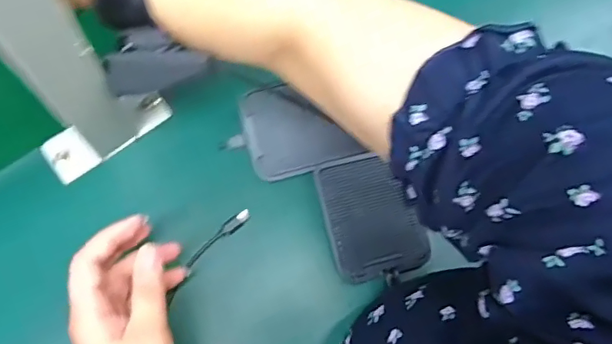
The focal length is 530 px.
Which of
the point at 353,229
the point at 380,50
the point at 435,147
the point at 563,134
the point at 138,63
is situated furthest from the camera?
the point at 353,229

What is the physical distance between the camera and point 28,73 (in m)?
0.30

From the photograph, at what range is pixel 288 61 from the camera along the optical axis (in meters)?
0.31

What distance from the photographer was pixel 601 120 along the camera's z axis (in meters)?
0.20

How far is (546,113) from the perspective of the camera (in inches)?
8.24

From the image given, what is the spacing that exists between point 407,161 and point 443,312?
8.4 cm

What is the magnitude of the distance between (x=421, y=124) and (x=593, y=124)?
0.229ft

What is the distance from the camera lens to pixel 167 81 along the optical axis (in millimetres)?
359

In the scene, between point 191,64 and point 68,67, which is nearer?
point 68,67

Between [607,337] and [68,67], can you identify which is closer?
[607,337]

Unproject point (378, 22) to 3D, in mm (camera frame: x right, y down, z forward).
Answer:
(39, -81, 289)

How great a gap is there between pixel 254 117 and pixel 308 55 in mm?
149

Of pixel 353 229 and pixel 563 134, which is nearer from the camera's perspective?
pixel 563 134

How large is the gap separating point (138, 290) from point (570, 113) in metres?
0.25

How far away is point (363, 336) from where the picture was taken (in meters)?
0.31

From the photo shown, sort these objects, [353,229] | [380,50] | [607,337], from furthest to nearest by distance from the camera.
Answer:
[353,229], [380,50], [607,337]

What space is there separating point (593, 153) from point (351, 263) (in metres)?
0.26

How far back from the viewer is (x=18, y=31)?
10.45 inches

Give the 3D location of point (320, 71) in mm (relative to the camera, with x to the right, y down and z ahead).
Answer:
(8, -57, 298)

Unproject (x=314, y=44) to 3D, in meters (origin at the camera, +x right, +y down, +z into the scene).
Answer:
(0.004, -0.070, 0.293)

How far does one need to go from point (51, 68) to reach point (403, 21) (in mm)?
200

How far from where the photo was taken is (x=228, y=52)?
335 millimetres

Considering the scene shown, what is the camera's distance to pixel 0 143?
0.53 metres
